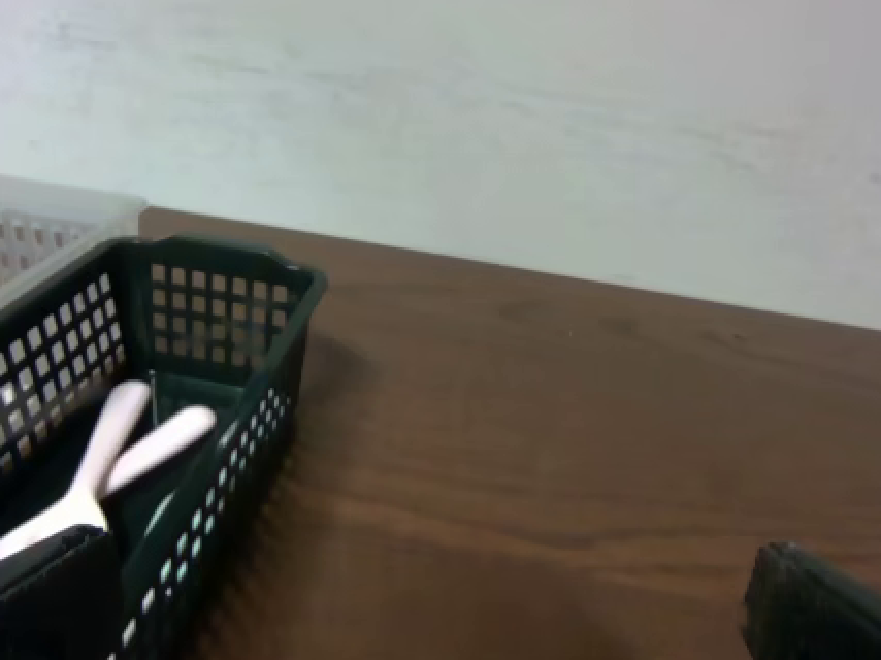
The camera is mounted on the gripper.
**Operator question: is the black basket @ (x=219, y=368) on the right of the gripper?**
No

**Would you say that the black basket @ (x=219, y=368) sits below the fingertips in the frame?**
No

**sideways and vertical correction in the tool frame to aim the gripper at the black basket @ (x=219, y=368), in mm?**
Left 126 mm, then down 108 mm

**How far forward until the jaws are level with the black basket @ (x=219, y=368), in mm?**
Approximately 286 mm

